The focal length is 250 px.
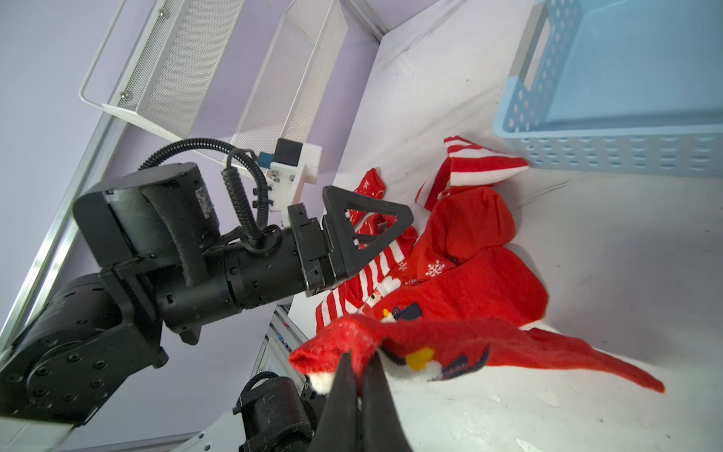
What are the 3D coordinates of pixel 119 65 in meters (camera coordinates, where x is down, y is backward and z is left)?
(-0.228, -0.397, 0.373)

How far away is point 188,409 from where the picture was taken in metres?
0.548

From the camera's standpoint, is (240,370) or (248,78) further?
(240,370)

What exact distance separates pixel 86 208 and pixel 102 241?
21 millimetres

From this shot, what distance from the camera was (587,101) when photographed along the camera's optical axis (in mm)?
274

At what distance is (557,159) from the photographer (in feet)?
0.833

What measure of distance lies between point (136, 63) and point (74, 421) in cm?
45.4

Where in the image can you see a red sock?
(449, 340)

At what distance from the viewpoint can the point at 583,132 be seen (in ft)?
0.653

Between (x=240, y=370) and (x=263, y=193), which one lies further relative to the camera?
(x=240, y=370)

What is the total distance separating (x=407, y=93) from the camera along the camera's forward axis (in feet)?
1.703

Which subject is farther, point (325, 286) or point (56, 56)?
point (56, 56)

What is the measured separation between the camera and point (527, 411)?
234mm

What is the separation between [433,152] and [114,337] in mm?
420

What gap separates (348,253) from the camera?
0.632ft

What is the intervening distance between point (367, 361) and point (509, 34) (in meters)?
0.482

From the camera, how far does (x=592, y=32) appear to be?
291mm

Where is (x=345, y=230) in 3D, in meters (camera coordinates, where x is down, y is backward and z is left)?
(0.007, -0.197, 0.009)
